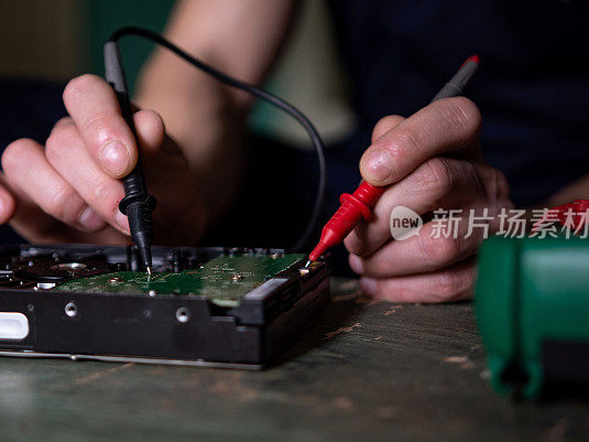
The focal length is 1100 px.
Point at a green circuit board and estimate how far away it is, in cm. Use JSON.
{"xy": [195, 280], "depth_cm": 45.2}
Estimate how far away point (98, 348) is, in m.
0.433
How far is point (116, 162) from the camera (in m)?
0.502
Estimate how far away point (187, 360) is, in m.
0.428
